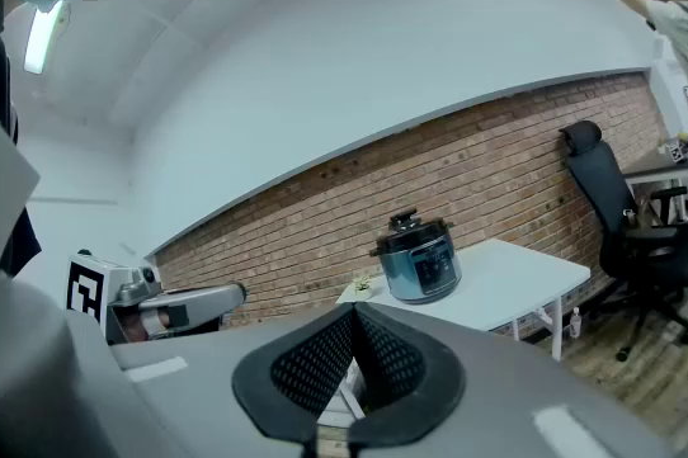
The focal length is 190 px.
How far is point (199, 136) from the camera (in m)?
1.190
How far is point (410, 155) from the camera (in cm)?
95.2
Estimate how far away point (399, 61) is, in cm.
83.4
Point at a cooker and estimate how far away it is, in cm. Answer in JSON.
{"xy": [416, 258], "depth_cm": 50.0}
